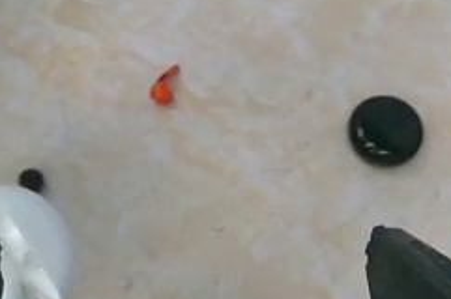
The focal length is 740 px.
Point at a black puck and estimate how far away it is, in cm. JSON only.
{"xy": [384, 126], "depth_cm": 47.0}
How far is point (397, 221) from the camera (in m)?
0.46
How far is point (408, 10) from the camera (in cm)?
53.3
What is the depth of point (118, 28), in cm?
51.9
